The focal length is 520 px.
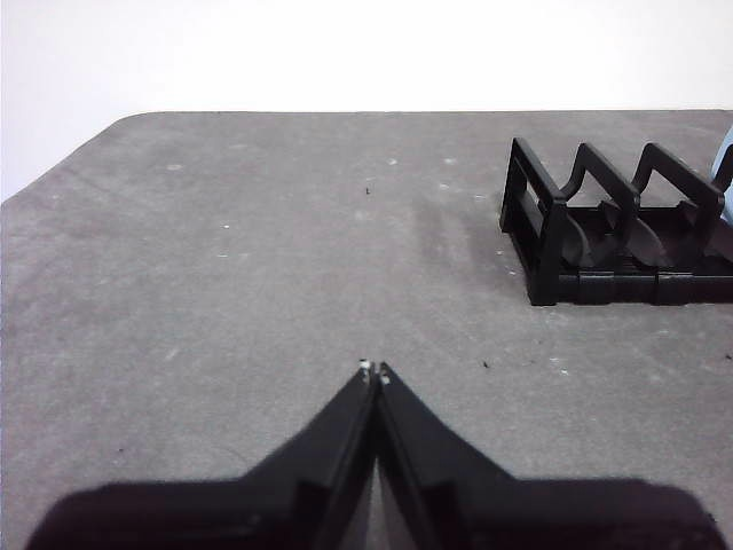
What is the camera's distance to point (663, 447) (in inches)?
10.05

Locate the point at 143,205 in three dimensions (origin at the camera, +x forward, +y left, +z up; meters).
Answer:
(0.482, 0.214, 0.065)

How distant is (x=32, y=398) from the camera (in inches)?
11.01

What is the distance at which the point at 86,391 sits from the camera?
0.284 m

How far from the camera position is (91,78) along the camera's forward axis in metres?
0.718

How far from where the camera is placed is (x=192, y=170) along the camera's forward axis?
558mm

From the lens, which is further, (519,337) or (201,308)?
(201,308)

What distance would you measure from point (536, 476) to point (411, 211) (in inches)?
11.09

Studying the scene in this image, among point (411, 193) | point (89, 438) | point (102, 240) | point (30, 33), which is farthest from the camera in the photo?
point (30, 33)

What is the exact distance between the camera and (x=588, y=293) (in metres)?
0.353

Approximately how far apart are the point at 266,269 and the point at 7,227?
0.242 meters

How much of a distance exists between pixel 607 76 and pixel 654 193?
30.6 cm

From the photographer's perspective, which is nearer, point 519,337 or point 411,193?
point 519,337

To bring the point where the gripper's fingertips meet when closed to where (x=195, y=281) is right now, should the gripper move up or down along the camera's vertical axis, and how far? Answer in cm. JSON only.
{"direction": "up", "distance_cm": 2.3}

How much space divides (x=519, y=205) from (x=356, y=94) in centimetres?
41.2

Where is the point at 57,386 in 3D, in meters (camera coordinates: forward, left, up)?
(0.287, 0.174, -0.061)

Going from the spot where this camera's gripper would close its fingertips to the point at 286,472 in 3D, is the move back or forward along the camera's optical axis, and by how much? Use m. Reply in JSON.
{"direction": "back", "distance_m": 0.053}

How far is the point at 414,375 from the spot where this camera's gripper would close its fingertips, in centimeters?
16.8

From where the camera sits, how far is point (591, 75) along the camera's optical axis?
735 mm

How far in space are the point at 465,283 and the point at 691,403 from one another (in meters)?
0.155

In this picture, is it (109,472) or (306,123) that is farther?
(306,123)

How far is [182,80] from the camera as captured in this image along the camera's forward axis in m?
0.725

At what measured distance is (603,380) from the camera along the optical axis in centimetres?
29.4

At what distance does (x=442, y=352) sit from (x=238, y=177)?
1.078 feet

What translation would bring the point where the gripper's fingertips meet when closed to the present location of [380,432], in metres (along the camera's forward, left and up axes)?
(-0.026, -0.001, -0.005)

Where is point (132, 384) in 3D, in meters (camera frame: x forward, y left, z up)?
(0.288, 0.134, -0.060)

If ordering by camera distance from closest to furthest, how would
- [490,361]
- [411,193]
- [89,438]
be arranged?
[89,438], [490,361], [411,193]
